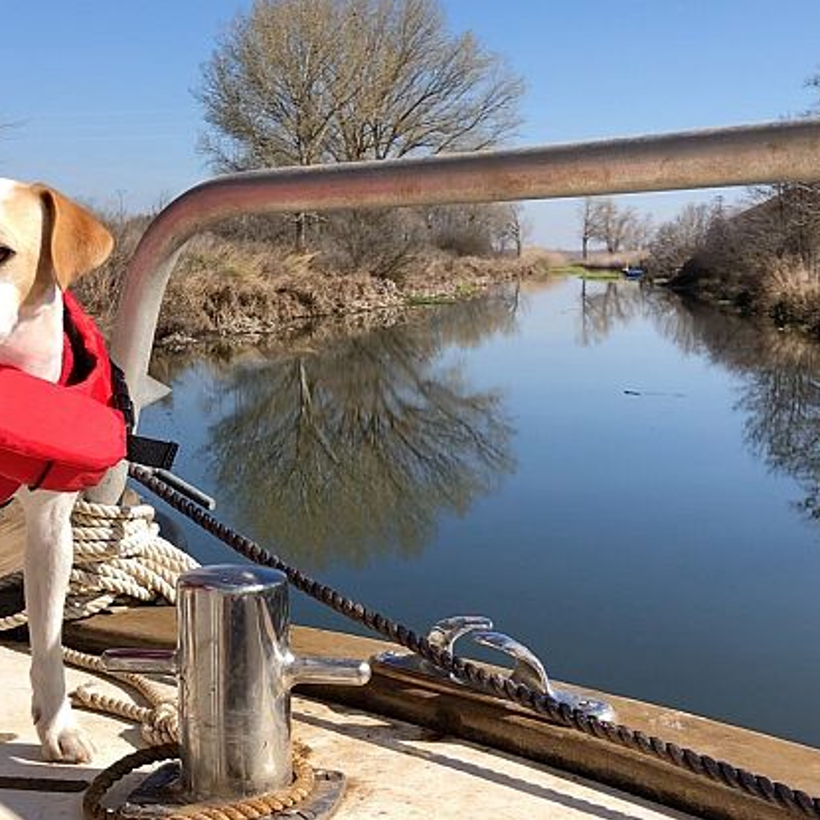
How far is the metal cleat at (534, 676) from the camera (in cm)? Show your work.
Edges: (476, 631), (606, 722)
Physical size ≈ 25.8 cm
Size in pixels = √((606 − 476)² + (722 − 631)²) = 159 px
Focal length ≈ 1190 px
Distance from the camera = focal length × physical size ÷ size in pixels = 1190 × 25.8 ÷ 159 = 193.1 cm
